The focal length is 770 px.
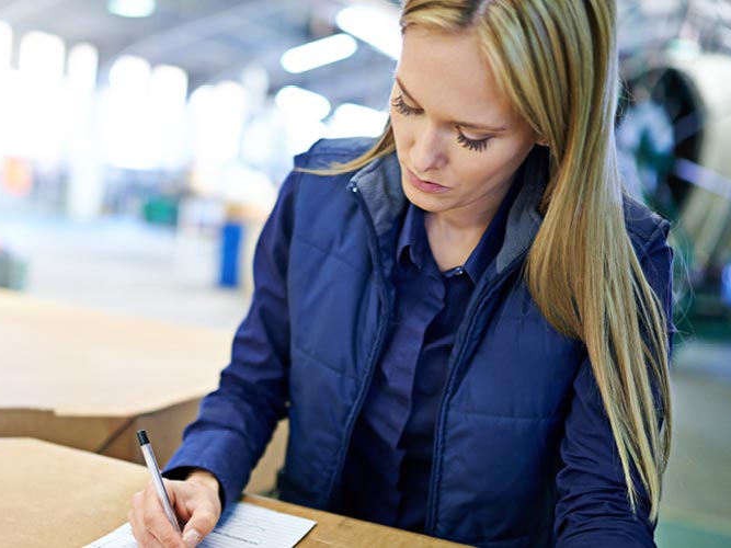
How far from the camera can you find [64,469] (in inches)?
35.0

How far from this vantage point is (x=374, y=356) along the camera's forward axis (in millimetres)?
926

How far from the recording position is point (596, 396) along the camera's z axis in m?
0.88

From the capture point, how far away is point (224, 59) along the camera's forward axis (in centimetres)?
1267

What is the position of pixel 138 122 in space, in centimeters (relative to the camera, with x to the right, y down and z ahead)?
(-401, -269, 1337)

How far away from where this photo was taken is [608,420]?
87 cm

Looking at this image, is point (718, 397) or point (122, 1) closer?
point (718, 397)

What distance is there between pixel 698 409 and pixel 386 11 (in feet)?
14.1

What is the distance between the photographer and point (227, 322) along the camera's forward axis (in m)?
4.95

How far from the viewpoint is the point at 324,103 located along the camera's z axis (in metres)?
14.9

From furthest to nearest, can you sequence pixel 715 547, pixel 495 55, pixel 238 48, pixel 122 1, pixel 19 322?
pixel 238 48
pixel 122 1
pixel 715 547
pixel 19 322
pixel 495 55

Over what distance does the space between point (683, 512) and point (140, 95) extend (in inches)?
478

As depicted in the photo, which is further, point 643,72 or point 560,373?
point 643,72

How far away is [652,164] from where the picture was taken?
4487 mm

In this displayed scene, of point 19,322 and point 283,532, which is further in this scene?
point 19,322

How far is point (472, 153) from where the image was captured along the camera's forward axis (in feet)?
2.63

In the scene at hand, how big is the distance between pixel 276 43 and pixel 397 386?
1143 cm

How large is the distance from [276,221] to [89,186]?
13.0 meters

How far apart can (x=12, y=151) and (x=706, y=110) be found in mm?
10300

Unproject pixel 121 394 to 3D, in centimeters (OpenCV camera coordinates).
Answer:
(-40, 20, 125)

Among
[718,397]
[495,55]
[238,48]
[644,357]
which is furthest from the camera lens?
[238,48]

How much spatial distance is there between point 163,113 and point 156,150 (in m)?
0.77

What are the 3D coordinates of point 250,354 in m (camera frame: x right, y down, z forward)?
(-0.15, 0.11, 1.00)
